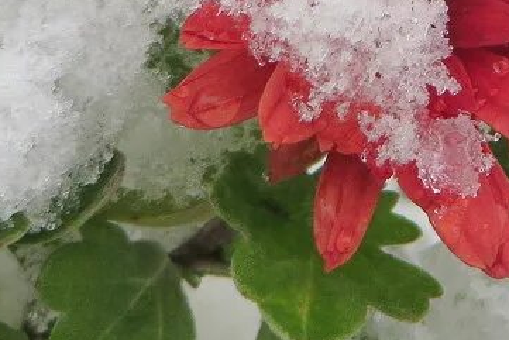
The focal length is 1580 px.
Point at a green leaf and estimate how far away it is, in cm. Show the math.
Position in the image: (301, 265)
Edge pixels: (213, 198), (416, 319)
Size in pixels = √((416 - 213)² + (319 - 198)²) = 236 px
Real size ≈ 2.4 cm
Distance from the camera = focal length × real size / size in pixels = 1580 × 2.4 / 236 = 16.1 cm
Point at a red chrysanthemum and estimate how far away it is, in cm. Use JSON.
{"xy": [494, 9], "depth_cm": 15.1}
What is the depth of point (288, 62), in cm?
14.6
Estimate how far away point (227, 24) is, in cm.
14.7
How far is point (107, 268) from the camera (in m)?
0.173
